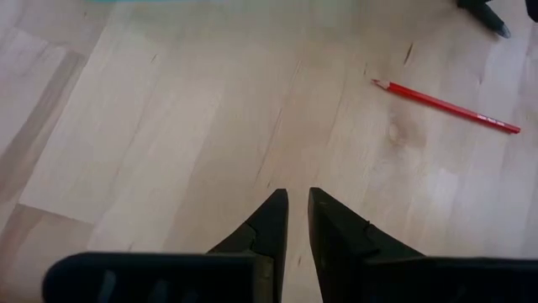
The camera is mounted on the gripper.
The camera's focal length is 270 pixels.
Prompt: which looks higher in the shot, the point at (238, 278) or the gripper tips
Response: The gripper tips

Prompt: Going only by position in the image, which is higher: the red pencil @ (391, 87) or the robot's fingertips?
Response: The red pencil @ (391, 87)

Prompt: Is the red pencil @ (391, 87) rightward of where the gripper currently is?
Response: Yes

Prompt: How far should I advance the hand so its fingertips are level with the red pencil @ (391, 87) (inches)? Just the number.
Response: 6.4

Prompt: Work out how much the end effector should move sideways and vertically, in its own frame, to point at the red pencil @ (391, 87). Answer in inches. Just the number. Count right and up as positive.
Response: 4.0, 1.1

